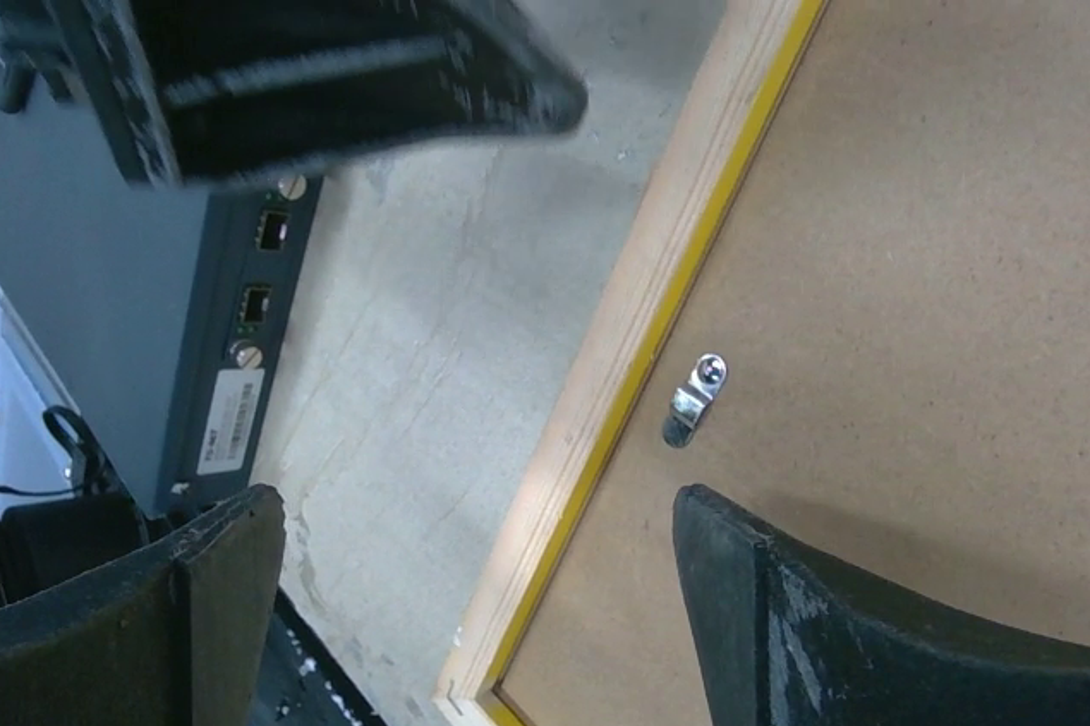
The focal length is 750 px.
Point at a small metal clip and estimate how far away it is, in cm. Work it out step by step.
Position in the image: (692, 402)
Endpoints: (666, 444), (717, 356)
Span in pixels = √((717 − 666)² + (444 − 356)²) = 102 px
Physical span ≈ 2.3 cm
Depth = focal length × physical span / span in pixels = 750 × 2.3 / 102 = 16.9 cm
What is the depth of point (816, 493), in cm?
15.3
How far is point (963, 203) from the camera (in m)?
0.131
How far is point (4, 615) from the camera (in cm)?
8.6
